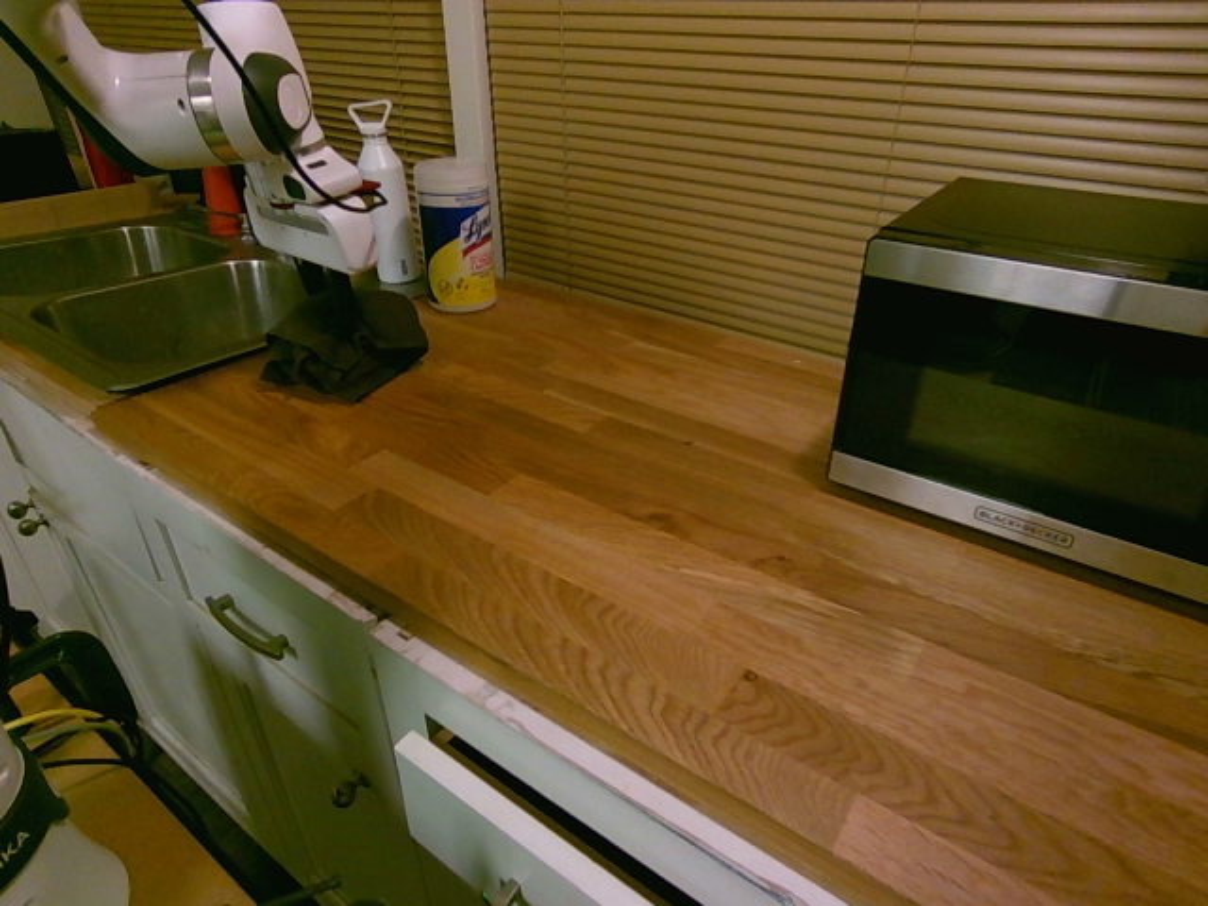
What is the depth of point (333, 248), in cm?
78.5
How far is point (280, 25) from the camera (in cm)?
71.1
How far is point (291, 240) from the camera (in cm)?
83.6
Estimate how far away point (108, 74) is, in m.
0.624
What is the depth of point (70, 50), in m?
0.569
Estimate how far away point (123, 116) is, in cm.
63.6
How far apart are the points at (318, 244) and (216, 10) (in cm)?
22.1
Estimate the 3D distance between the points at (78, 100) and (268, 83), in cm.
14.7
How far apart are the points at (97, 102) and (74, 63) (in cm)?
4.3
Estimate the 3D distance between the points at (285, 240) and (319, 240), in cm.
7.7
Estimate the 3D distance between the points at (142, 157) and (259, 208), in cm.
19.0
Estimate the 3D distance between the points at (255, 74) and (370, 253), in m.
0.196
